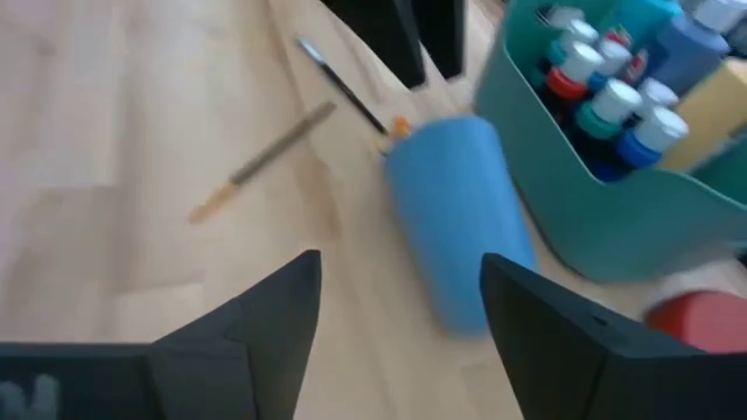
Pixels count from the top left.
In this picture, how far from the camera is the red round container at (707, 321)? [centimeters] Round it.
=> 27 cm.
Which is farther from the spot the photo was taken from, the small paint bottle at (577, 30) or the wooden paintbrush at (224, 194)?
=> The small paint bottle.
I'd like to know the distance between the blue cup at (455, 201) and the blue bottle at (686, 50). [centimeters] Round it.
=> 25 cm.
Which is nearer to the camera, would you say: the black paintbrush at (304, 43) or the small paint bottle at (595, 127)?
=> The small paint bottle.
